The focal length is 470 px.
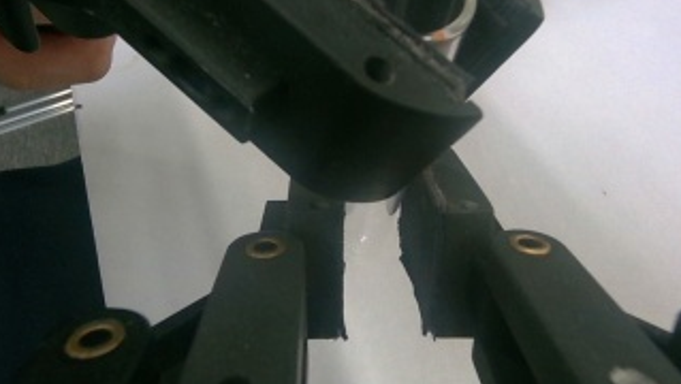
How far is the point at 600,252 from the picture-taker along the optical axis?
0.19 m

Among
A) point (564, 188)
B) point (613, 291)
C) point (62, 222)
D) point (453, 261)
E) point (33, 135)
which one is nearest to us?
point (453, 261)

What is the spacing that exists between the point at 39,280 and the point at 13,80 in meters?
0.14

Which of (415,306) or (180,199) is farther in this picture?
(180,199)

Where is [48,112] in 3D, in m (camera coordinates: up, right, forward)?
(0.189, -0.690, 1.080)

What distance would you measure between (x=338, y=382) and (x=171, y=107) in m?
0.16

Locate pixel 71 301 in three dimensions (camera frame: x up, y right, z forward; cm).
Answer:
(-5.2, -12.6, 21.7)

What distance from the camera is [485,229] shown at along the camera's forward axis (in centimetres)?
7.8

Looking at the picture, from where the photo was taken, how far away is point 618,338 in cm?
5.5

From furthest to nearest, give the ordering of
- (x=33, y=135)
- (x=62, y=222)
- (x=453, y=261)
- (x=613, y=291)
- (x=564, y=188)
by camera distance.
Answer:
(x=33, y=135) > (x=62, y=222) > (x=564, y=188) > (x=613, y=291) > (x=453, y=261)

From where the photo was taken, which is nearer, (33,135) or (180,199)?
(180,199)

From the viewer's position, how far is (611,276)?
0.18 meters

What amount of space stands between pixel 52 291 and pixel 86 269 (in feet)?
0.06

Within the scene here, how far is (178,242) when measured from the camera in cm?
20.0

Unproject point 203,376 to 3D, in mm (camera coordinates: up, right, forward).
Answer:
(-20, -15, 51)

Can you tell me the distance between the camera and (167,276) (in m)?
0.19

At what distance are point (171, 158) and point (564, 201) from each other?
0.596 ft

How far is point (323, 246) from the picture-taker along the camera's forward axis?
8.0 centimetres

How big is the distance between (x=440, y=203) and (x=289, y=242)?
1.02 inches

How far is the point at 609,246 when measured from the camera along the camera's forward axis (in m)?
0.19

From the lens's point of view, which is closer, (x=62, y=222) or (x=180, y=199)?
(x=180, y=199)

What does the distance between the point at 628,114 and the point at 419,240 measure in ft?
0.63

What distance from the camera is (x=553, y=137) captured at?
0.22 m
